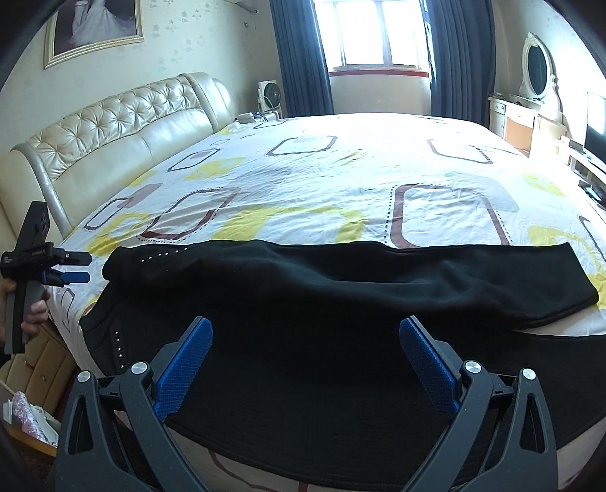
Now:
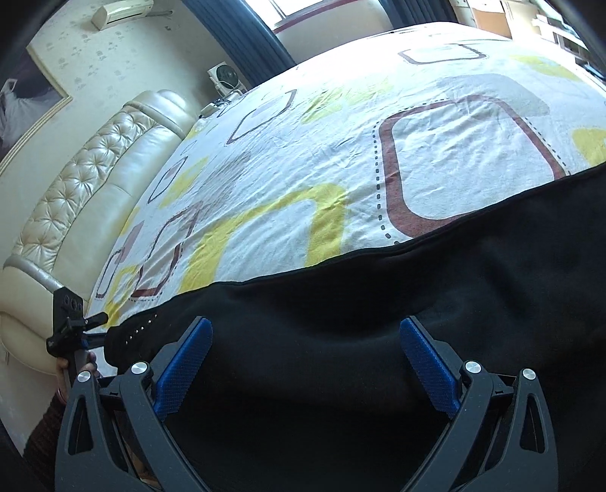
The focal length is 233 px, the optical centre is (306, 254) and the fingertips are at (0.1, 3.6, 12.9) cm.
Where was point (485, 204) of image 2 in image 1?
[450, 244]
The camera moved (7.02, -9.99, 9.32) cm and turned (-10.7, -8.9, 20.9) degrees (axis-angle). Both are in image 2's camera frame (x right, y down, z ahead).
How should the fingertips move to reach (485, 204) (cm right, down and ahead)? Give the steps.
Same point in image 1: (450, 244)
Lens distortion: too large to triangulate
Depth ≈ 15.2 cm
Right of the camera ≈ 15.2 cm
Down from the camera ≈ -4.3 cm
Offset = (right, down, depth) − fingertips = (15.2, -4.3, 15.2) − (0.1, 3.6, 12.9) = (15.1, -7.9, 2.3) cm
Is that point where the fingertips would close? no
